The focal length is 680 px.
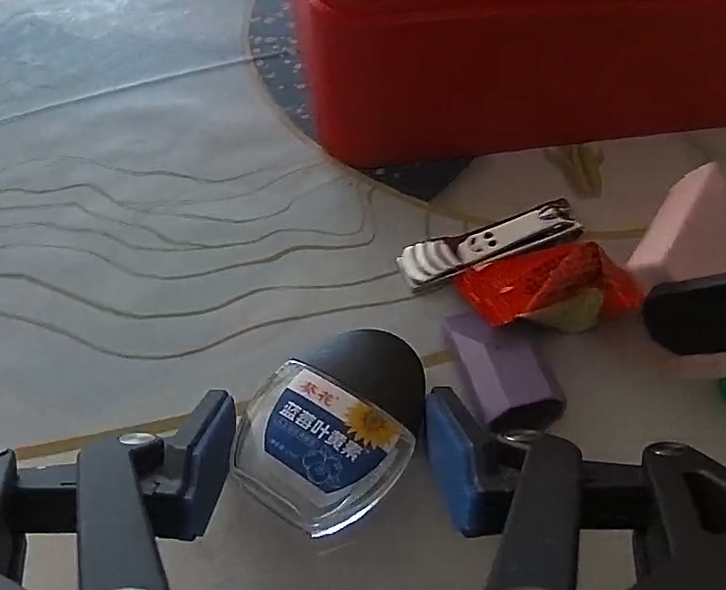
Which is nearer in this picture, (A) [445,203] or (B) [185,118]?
(A) [445,203]

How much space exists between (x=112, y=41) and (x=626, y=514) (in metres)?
0.266

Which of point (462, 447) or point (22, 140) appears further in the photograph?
point (22, 140)

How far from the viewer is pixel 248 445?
150 mm

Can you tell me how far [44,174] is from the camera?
0.723 ft

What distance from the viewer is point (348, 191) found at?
21.4 centimetres

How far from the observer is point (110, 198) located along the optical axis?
8.42 inches

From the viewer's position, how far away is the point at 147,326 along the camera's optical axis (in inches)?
7.34

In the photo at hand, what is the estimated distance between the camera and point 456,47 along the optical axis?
0.185m

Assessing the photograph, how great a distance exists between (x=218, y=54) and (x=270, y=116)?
0.046m

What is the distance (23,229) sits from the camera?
0.207 meters

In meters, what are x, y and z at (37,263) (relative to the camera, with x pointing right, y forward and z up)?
(-0.103, 0.199, 0.009)

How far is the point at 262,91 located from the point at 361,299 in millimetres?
99

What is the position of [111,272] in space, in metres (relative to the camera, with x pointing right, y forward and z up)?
(-0.076, 0.197, 0.006)

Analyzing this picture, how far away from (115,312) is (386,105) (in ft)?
0.332

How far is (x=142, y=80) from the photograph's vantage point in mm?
248

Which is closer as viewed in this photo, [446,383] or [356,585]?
[356,585]
